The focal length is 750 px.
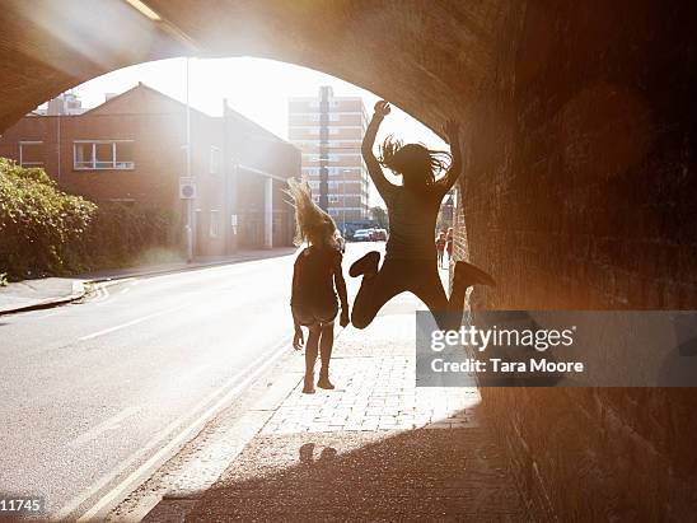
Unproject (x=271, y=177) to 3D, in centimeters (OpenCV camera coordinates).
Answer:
(-635, -692, 6214)

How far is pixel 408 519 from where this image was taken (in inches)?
169

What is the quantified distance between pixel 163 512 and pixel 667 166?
3580 millimetres

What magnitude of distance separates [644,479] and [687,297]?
66cm

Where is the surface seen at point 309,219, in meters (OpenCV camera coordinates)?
(-0.31, -0.33, 5.96)

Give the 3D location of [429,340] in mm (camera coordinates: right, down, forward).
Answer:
(1244, 1215, 11614)

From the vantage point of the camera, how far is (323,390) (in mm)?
8023

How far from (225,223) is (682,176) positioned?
47951 mm

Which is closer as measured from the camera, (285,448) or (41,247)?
(285,448)

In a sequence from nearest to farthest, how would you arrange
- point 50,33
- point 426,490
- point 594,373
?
point 594,373 → point 426,490 → point 50,33

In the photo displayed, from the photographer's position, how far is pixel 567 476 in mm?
3308

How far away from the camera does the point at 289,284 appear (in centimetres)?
2343

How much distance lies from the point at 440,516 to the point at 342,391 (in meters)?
3.62

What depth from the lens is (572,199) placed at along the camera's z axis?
3.22 m

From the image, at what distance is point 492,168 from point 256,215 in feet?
176

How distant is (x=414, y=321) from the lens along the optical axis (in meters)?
14.2

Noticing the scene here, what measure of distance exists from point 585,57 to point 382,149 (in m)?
1.65

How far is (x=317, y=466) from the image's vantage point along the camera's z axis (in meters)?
5.32

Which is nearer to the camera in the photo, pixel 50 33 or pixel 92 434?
pixel 92 434

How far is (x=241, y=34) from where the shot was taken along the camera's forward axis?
413 inches

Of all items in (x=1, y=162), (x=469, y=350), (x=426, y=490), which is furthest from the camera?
(x=1, y=162)

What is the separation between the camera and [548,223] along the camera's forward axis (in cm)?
378

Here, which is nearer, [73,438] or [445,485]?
[445,485]
